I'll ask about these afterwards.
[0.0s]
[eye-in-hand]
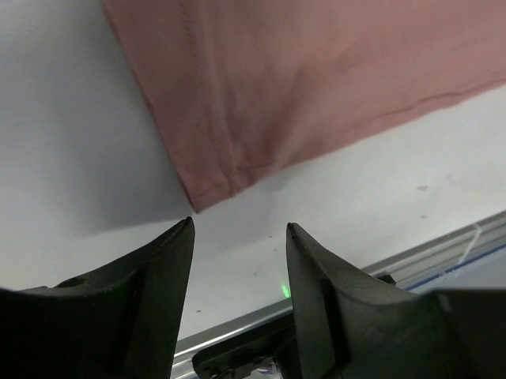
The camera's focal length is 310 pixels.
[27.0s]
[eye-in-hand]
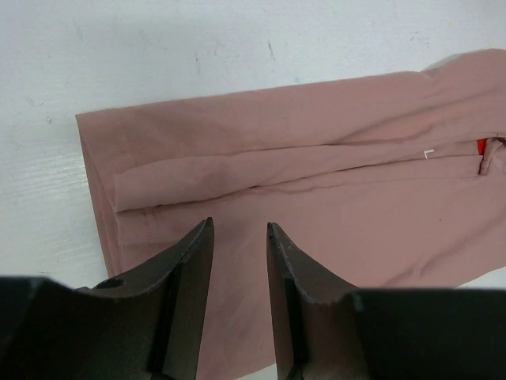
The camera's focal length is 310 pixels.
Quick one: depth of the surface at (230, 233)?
24.4 centimetres

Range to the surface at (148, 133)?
22.3 centimetres

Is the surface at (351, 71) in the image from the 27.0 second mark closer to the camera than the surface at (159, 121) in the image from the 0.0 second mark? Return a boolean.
false

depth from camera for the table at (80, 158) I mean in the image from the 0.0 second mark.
11.9 centimetres

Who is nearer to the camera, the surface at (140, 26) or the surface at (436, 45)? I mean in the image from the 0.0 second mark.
the surface at (140, 26)

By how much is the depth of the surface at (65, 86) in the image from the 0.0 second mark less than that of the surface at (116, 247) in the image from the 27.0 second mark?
11.2 centimetres

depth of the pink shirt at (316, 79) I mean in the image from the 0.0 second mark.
13.3 centimetres

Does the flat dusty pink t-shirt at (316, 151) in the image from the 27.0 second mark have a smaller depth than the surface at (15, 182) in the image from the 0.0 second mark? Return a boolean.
false

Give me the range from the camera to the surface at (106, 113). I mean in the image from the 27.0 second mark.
21.3 centimetres

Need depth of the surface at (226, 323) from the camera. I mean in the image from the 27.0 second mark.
24.4 centimetres

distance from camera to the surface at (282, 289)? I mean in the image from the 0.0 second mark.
24.8 centimetres

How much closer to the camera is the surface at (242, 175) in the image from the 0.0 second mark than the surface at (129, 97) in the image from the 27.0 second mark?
6.6 centimetres

